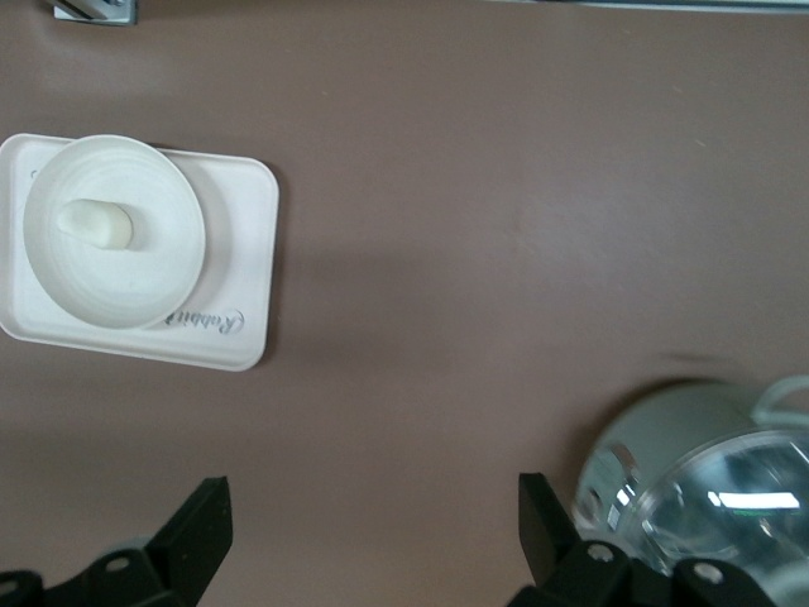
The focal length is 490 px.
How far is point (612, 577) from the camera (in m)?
0.096
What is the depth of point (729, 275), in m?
0.472
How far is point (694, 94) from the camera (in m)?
0.455
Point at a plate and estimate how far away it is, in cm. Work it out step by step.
Position in the image: (130, 287)
Edges: (114, 135), (114, 328)
Size in pixels = 328 - 135 = 193 px
Real size ≈ 20.1 cm
Depth = focal length × real size / size in pixels = 490 × 20.1 / 193 = 51.0 cm
